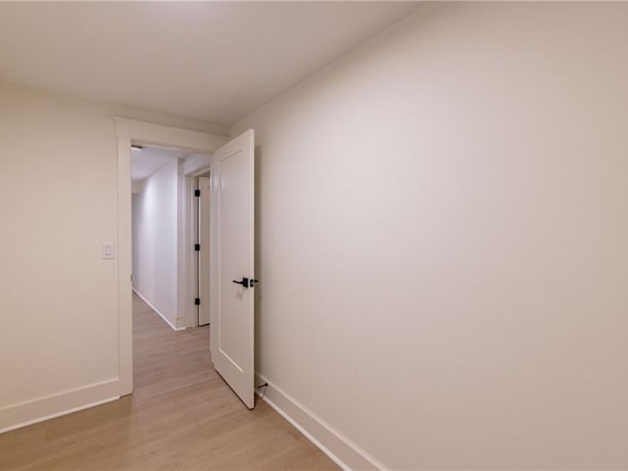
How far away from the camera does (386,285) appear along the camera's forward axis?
4.83 feet

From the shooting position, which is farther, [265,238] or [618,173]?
[265,238]

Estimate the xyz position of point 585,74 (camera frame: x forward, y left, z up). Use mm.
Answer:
(867, -847, 500)

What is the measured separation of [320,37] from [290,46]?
19 cm

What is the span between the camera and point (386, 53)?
1.47m

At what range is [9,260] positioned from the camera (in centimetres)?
211

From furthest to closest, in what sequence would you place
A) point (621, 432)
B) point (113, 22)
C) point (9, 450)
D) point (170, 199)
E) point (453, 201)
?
1. point (170, 199)
2. point (9, 450)
3. point (113, 22)
4. point (453, 201)
5. point (621, 432)

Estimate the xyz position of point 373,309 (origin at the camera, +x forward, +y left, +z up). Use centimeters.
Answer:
(154, -32, -40)

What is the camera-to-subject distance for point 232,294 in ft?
8.32

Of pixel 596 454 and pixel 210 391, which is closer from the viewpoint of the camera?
pixel 596 454

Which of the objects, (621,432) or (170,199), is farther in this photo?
(170,199)

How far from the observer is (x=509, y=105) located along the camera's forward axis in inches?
40.6

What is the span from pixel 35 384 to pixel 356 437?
233 centimetres

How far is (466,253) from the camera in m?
1.16

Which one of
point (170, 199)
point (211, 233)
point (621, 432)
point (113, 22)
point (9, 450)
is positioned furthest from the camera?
point (170, 199)

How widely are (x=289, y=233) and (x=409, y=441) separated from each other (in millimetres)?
1429

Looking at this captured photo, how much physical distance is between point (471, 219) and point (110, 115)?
276 centimetres

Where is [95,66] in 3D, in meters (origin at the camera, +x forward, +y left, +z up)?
(1.88, 1.36, 1.06)

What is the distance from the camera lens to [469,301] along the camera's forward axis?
115cm

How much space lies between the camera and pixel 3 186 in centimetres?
209

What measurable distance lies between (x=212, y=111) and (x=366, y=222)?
1.86 metres

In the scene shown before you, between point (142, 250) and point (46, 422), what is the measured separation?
4.13 meters

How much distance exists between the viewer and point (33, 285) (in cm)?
218
